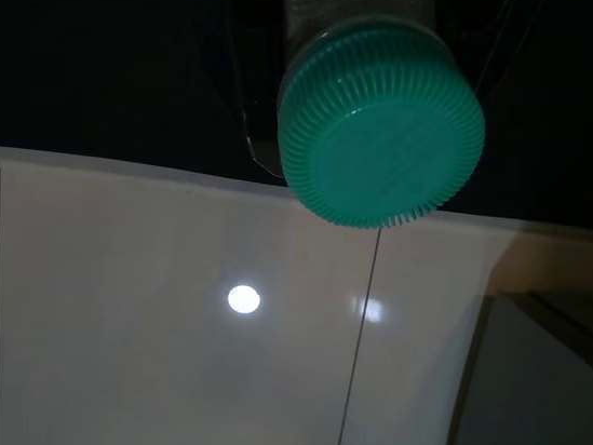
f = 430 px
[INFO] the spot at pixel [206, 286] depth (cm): 67.0
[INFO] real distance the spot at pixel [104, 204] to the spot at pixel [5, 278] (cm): 18.9
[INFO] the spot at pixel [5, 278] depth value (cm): 64.6
